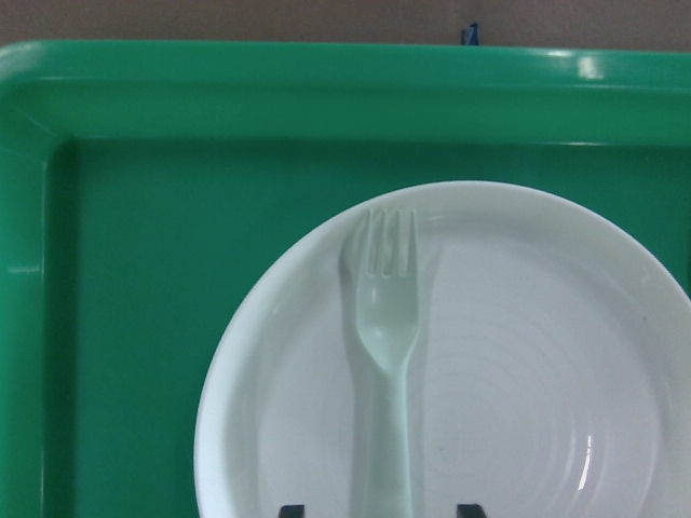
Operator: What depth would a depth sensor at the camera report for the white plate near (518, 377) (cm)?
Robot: 18.5 cm
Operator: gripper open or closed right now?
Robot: It looks open, with a clear gap between the two fingertips.
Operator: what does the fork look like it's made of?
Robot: It looks like plastic.
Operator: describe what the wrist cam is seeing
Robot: A pale fork lies on a round white plate in a green tray, with two dark gripper tips just visible at the bottom edge.
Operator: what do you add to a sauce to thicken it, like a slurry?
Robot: Cornstarch mixed with cold water
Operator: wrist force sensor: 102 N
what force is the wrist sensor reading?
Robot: 102 N
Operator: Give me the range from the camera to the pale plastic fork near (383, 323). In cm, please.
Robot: 18.1 cm
